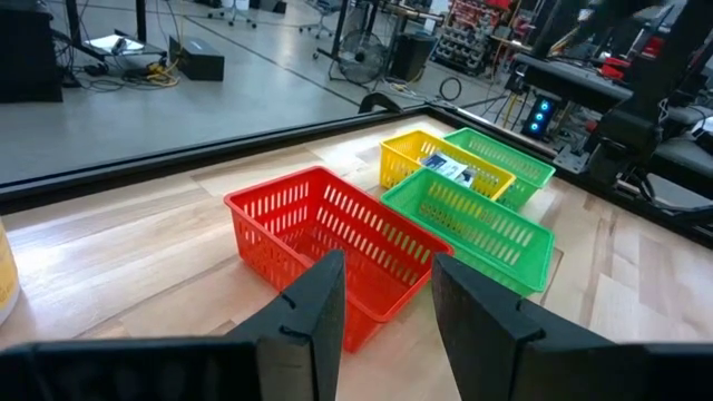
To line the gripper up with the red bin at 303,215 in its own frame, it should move 68 millimeters to the left and 82 millimeters down.
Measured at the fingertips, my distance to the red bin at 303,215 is 267 millimeters.
